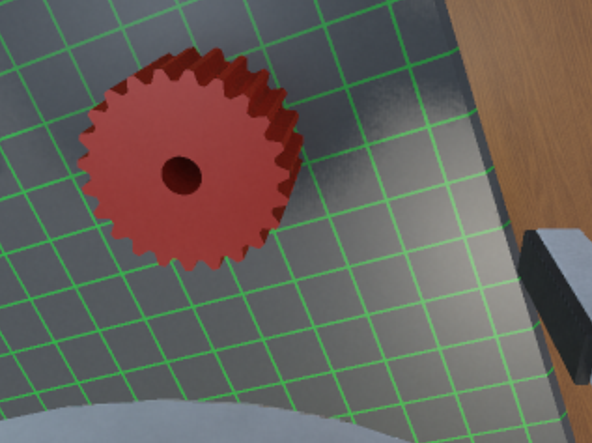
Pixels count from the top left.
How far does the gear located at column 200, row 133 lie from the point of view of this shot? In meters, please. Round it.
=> 0.11 meters.
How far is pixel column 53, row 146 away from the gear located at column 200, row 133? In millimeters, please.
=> 46 millimeters.
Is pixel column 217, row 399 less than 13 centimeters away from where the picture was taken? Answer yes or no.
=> No.
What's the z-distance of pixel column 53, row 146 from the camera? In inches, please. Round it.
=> 6 inches.
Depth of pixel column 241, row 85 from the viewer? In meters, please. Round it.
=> 0.12 meters.
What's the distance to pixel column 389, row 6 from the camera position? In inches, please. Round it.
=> 5 inches.
